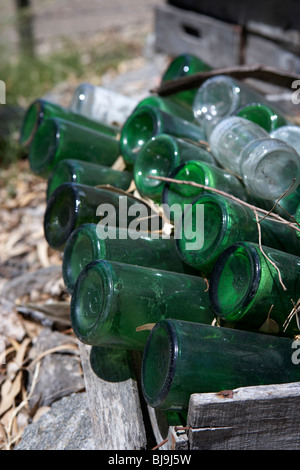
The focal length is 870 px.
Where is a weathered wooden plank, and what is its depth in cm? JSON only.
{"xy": [113, 404], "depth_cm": 84.3}
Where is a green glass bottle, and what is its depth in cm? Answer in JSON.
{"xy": [132, 302], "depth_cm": 78.9}
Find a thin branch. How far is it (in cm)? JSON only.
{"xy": [264, 253], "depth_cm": 77.5}
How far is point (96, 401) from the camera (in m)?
0.859
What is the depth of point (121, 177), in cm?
102.1
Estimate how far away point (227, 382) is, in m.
0.749
